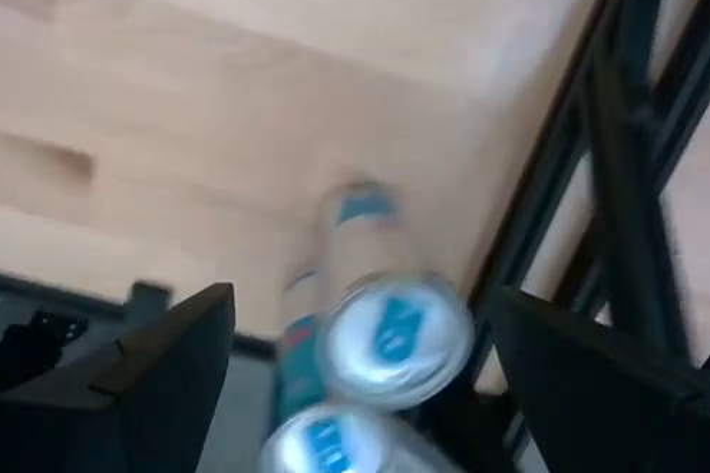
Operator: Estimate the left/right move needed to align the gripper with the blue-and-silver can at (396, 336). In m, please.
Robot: Right 0.017 m.
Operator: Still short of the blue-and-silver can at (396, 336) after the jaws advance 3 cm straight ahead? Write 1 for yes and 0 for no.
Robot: 1
